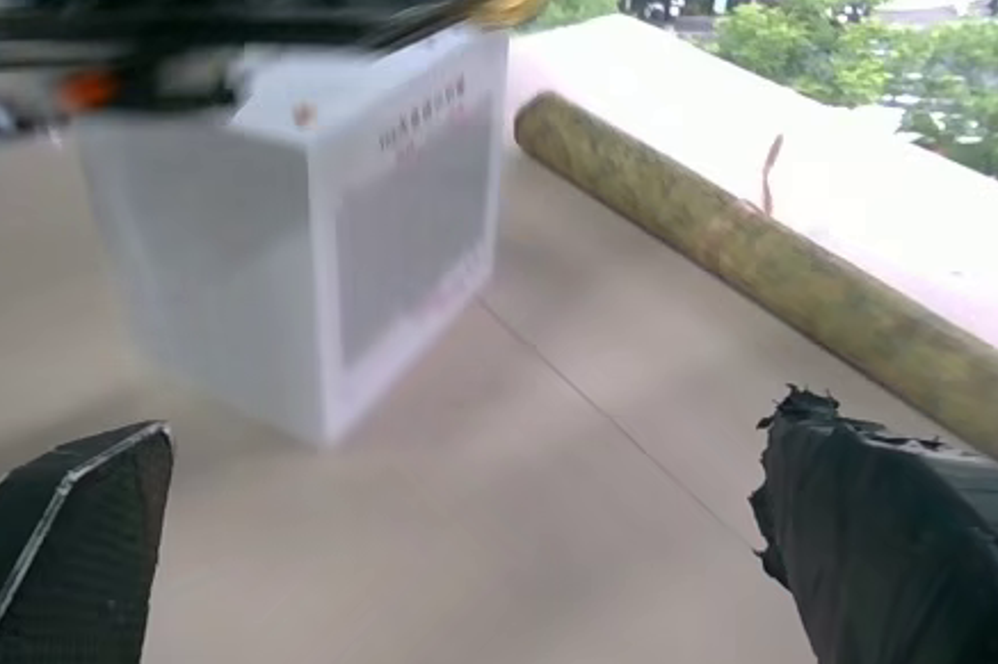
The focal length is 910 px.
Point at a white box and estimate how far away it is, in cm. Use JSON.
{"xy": [323, 247], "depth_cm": 33.9}
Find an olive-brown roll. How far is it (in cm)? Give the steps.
Position in the image: (777, 265)
Edges: (770, 311), (812, 241)
Span in the image = √((812 - 770)² + (311 - 241)²) = 82 px
True span ≈ 4.2 cm
Distance from the camera = focal length × true span / span in the image = 910 × 4.2 / 82 = 46.6 cm
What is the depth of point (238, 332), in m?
0.382
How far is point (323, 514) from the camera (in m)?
0.373
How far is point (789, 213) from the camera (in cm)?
55.1
